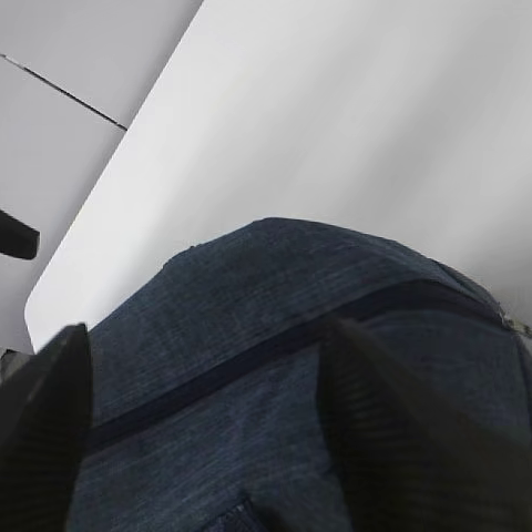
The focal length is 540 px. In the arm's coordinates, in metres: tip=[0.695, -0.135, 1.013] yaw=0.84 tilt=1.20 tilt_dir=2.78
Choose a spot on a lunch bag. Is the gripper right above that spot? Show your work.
Lunch bag: at (298, 289)
Going straight down, the gripper lands at: (530, 504)
Error right in the image ≈ -0.010 m
Error up in the image ≈ 0.049 m
Image right, in the arm's axes = (cos(yaw), sin(yaw)) = (cos(0.84), sin(0.84)) = (0.667, 0.745)
Image up, in the arm's axes = (-sin(yaw), cos(yaw)) = (-0.745, 0.667)
Move = error right × image right + error up × image up = -0.010 × (0.667, 0.745) + 0.049 × (-0.745, 0.667) = (-0.043, 0.025) m
Goal = tip + move = (0.695, -0.135) + (-0.043, 0.025) = (0.652, -0.110) m
Length of the move = √((-0.043)² + 0.025²) = 0.050 m
Lined up (within 0.02 m)? 0.050 ≥ 0.02, so no
